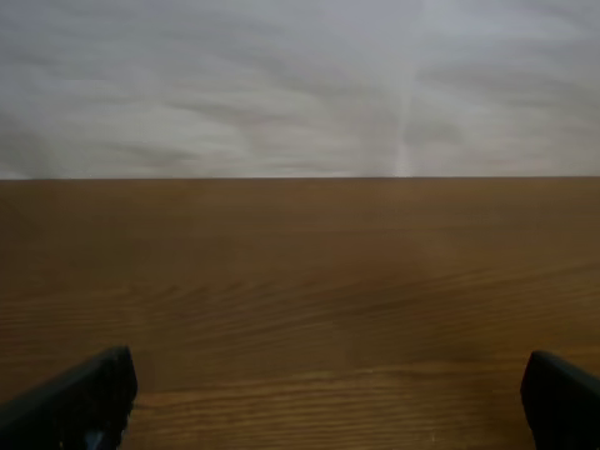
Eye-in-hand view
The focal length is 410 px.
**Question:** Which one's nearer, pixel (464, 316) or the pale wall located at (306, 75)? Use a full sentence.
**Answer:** Of the pale wall located at (306, 75) and pixel (464, 316), the one nearer the lens is pixel (464, 316).

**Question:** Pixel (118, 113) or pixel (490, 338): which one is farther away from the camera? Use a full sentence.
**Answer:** Checking pixel (118, 113) against pixel (490, 338), the farther from the camera turns out to be pixel (118, 113).

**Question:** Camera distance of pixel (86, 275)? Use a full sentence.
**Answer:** The distance from the camera to pixel (86, 275) is 16.1 inches.

